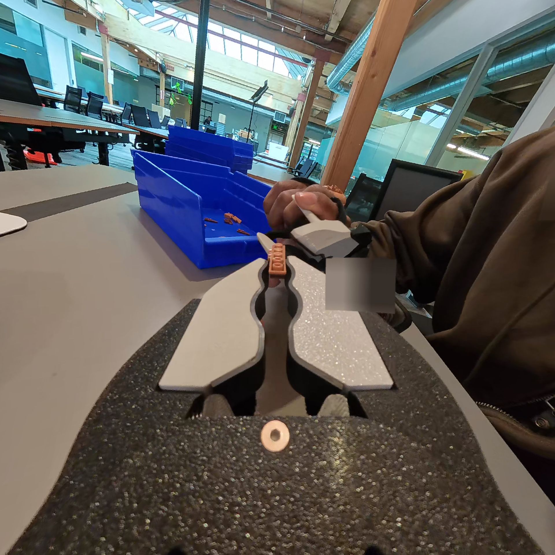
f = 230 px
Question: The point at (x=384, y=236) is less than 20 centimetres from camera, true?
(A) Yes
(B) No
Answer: (B) No

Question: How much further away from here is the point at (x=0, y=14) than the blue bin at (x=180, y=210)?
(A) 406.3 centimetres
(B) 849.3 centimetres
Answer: (A) 406.3 centimetres

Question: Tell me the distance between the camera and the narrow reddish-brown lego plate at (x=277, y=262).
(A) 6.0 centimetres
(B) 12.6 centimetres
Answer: (B) 12.6 centimetres

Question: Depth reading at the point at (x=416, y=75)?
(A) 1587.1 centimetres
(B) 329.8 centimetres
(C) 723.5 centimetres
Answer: (B) 329.8 centimetres

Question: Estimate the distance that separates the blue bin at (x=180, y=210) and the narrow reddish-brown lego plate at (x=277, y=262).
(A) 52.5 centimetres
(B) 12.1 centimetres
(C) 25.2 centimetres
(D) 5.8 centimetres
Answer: (C) 25.2 centimetres

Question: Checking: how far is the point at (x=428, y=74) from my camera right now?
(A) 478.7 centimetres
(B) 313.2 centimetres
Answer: (B) 313.2 centimetres

